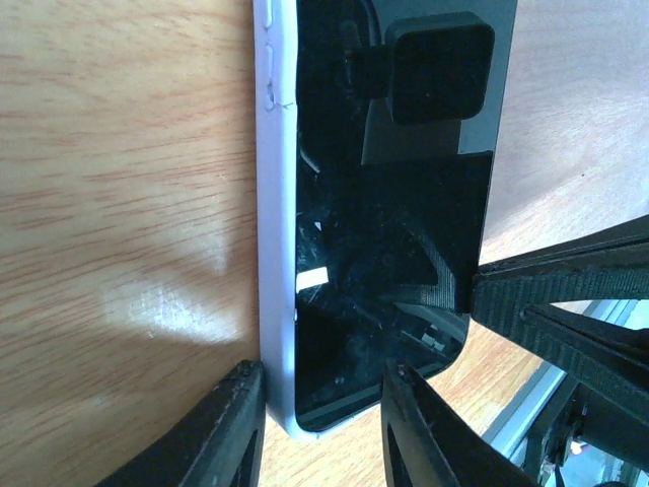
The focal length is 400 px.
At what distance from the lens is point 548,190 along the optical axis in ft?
0.713

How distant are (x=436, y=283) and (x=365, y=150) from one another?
0.164ft

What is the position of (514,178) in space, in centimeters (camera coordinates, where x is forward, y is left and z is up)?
(18.2, -8.9, 2.9)

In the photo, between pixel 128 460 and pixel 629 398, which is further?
pixel 629 398

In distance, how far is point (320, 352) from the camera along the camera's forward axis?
0.096 meters

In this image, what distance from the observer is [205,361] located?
0.286ft

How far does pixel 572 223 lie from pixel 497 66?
20.1 cm

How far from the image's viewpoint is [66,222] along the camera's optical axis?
0.063m

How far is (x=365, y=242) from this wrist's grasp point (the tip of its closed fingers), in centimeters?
3.5

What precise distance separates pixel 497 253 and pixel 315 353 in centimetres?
12.6

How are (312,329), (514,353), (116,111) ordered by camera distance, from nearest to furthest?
(116,111)
(312,329)
(514,353)

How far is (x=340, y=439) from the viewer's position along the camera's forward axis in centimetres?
13.0

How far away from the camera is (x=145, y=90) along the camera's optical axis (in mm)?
67

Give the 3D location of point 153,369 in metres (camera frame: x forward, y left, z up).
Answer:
(0.079, 0.034, -0.026)

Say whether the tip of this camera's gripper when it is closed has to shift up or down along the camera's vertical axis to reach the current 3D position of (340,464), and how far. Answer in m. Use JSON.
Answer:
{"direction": "down", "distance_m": 0.042}

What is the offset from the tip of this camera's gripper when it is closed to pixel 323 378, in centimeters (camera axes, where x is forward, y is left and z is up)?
(0.3, 0.0, 0.0)

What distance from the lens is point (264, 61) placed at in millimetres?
74

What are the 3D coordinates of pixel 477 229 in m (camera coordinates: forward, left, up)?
(0.123, -0.049, 0.003)

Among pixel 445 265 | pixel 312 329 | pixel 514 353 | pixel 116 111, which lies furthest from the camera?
pixel 514 353

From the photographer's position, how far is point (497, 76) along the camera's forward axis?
0.109 metres

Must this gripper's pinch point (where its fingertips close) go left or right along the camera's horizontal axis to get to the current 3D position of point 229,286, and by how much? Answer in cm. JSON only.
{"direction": "left", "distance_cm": 2.1}

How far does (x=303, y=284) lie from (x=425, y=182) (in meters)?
0.043

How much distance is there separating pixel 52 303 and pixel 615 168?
383 millimetres

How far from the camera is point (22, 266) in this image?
0.061 metres

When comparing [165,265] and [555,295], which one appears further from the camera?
[555,295]

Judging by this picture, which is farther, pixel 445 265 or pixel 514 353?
pixel 514 353

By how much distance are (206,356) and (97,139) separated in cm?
4.9
